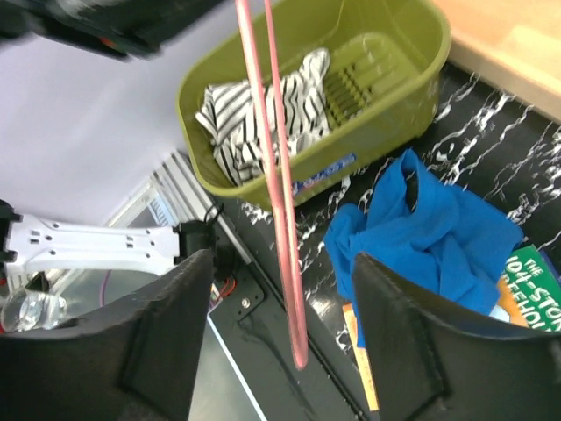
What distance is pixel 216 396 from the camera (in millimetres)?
563

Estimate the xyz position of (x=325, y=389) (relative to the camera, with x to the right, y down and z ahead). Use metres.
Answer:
(0.060, 0.255, 0.495)

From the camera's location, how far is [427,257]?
0.41 meters

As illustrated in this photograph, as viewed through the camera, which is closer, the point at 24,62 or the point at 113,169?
the point at 24,62

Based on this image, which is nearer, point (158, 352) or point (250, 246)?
point (158, 352)

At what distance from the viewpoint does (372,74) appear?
1.956 feet

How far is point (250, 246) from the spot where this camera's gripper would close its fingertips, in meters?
0.48

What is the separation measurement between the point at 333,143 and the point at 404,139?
5.80 inches

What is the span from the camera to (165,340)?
92mm

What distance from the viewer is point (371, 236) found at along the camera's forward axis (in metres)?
0.44

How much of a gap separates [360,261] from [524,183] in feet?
1.49

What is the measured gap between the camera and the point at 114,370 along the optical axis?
65 millimetres

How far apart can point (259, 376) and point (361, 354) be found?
7.47 inches

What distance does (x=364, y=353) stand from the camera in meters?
0.43

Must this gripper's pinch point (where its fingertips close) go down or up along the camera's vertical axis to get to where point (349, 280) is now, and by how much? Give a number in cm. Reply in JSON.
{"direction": "down", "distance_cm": 6.9}

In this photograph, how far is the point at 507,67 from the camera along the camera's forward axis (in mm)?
474

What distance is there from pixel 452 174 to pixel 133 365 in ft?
1.74

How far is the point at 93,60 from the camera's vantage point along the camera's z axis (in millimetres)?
557

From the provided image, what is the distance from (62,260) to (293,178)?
305mm

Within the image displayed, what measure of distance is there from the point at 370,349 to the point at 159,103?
2.226 ft

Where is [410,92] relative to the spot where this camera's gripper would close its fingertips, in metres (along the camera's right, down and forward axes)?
(0.151, -0.163, 0.254)

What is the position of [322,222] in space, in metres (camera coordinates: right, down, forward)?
(0.064, 0.014, 0.577)

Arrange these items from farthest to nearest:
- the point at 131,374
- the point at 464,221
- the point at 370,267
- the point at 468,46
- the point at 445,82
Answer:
1. the point at 445,82
2. the point at 468,46
3. the point at 464,221
4. the point at 370,267
5. the point at 131,374

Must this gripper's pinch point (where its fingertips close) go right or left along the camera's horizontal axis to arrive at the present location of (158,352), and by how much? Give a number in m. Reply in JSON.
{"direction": "left", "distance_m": 0.030}

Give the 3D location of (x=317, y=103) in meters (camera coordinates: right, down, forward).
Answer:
(0.059, -0.193, 0.595)

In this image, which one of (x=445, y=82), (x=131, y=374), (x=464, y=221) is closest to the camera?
(x=131, y=374)

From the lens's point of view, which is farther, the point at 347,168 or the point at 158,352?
the point at 347,168
